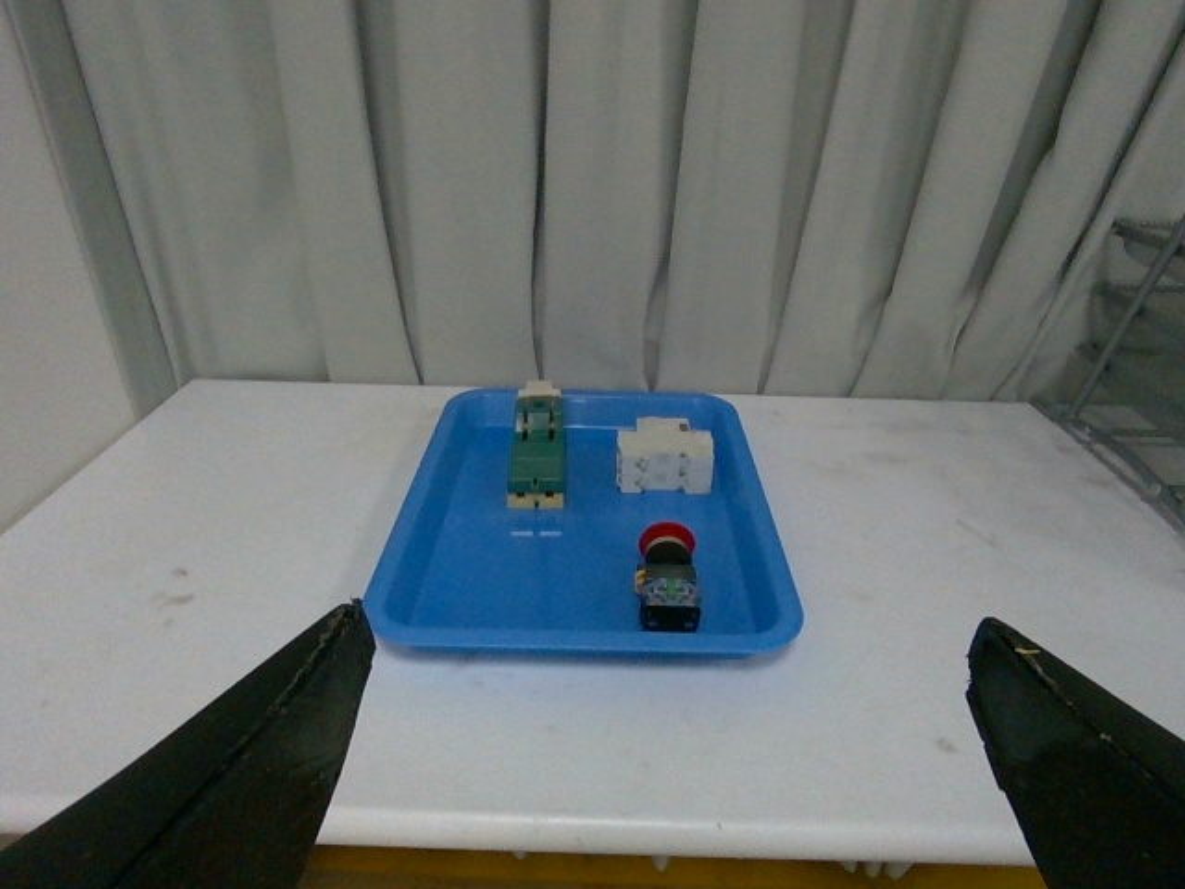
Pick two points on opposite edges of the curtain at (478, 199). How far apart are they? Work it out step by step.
Real size ≈ 86.5 cm
Edge pixels: (121, 199), (1122, 199)
Size in pixels = 1122 − 121 = 1001 px
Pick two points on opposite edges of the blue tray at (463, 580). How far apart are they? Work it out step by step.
Real size ≈ 25.7 cm
Edge pixels: (399, 517), (774, 528)
Size in pixels = √((774 − 399)² + (528 − 517)²) = 375 px
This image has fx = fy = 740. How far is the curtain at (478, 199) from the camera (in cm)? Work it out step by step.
Depth = focal length × real size ÷ size in pixels = 740 × 86.5 ÷ 1001 = 63.9 cm
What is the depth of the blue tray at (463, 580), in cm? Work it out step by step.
Depth = focal length × real size ÷ size in pixels = 740 × 25.7 ÷ 375 = 50.7 cm
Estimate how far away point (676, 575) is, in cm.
46.5
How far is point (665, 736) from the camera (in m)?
0.401
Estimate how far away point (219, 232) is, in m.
0.661
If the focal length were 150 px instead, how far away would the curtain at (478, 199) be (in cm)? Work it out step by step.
Depth = focal length × real size ÷ size in pixels = 150 × 86.5 ÷ 1001 = 13.0 cm
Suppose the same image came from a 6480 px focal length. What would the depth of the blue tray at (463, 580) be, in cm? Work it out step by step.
Depth = focal length × real size ÷ size in pixels = 6480 × 25.7 ÷ 375 = 444.1 cm
